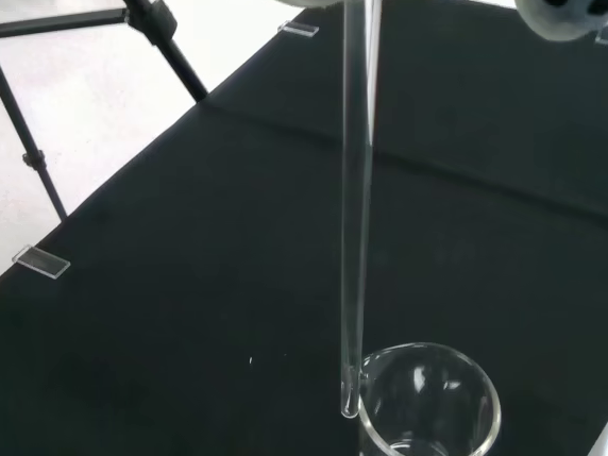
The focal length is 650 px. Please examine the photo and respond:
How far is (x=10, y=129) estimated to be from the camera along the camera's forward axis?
1966 millimetres

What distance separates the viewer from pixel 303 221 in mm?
541

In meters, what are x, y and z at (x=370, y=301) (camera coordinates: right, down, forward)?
(0.049, 0.054, 0.478)

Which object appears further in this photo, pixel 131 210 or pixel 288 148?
pixel 288 148

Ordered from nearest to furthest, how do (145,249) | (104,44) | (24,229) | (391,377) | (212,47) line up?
(391,377), (145,249), (24,229), (212,47), (104,44)

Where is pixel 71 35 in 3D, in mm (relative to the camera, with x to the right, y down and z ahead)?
(-798, -663, 2243)

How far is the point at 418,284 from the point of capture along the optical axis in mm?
488

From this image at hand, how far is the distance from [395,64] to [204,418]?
0.454 metres

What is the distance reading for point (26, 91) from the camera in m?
2.005

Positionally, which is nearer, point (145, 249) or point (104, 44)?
point (145, 249)

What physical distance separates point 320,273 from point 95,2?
90.16 inches

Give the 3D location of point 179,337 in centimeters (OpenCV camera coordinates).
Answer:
(-8.9, 7.8, 46.1)

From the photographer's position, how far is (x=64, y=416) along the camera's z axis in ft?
1.382

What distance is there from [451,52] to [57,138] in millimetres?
1391

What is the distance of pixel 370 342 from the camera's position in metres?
0.452

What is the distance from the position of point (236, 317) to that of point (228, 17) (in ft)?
6.217

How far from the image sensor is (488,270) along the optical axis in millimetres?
495

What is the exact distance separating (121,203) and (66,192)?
3.883ft

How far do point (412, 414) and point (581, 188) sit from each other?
0.970 feet

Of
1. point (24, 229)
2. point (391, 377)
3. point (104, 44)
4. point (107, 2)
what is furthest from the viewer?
point (107, 2)

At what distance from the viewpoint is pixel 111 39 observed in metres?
2.211

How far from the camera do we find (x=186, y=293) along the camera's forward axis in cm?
49.0

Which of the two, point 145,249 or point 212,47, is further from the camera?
point 212,47
